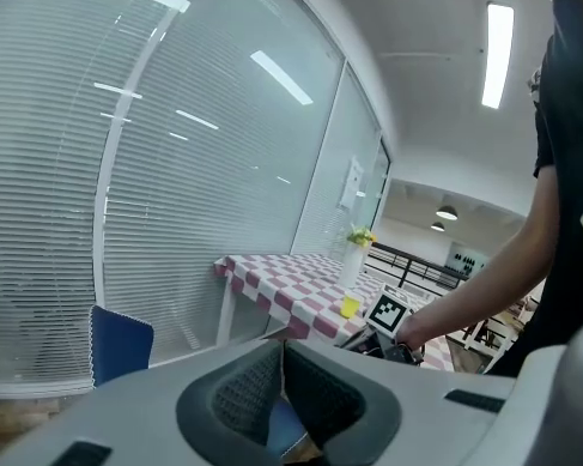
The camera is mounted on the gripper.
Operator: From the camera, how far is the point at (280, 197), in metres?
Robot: 1.103
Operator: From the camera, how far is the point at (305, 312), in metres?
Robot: 0.574
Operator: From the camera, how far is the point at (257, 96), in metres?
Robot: 0.788
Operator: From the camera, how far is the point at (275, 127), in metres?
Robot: 0.929
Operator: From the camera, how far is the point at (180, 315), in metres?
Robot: 0.772
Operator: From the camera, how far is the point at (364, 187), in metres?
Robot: 2.104
